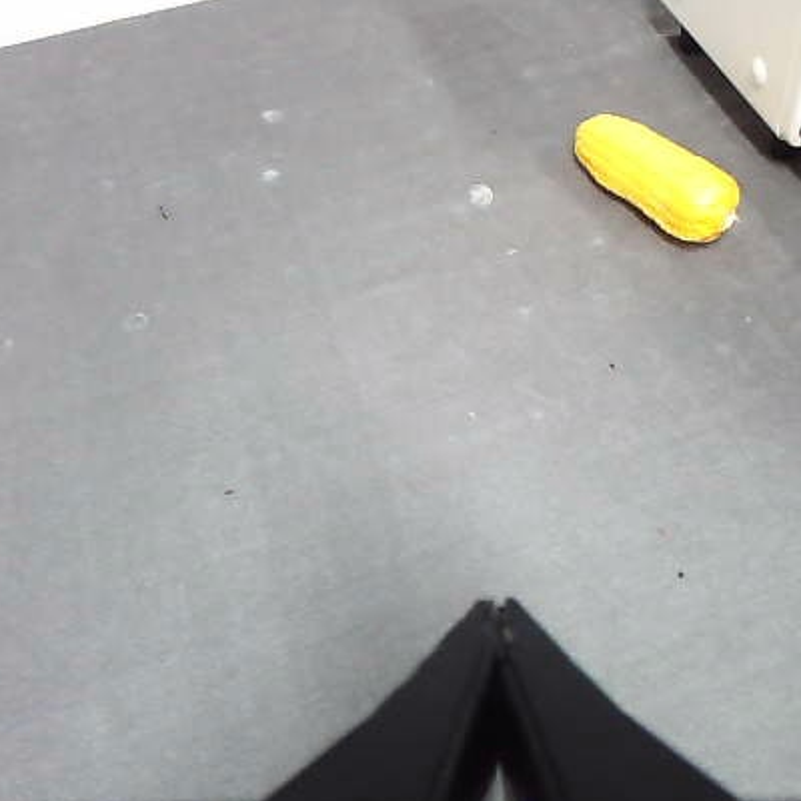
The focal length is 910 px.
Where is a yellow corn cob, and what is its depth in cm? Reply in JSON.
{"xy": [683, 193], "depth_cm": 53.5}
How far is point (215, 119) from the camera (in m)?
0.672
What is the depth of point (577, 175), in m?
0.609
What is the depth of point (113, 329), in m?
0.543
